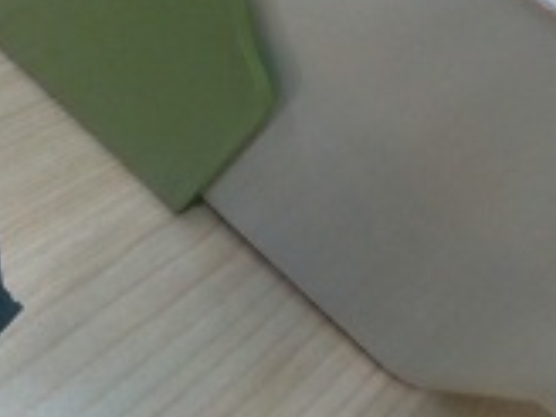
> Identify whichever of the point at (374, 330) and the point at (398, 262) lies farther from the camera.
the point at (374, 330)
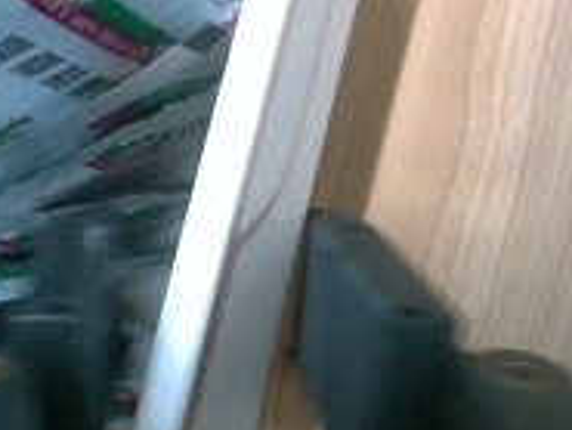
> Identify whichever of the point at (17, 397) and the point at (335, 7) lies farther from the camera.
the point at (335, 7)
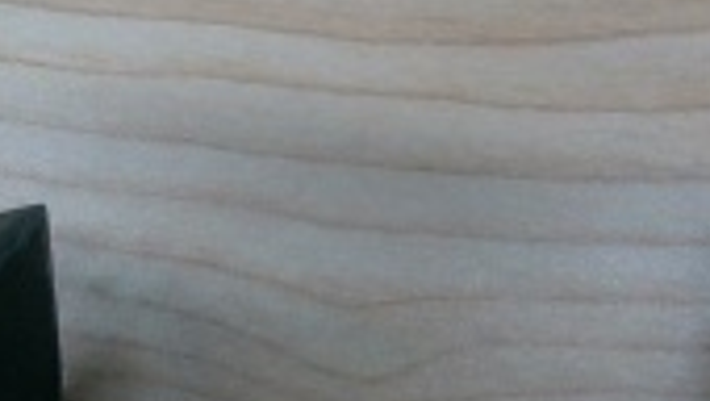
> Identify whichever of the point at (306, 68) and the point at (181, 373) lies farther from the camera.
the point at (306, 68)
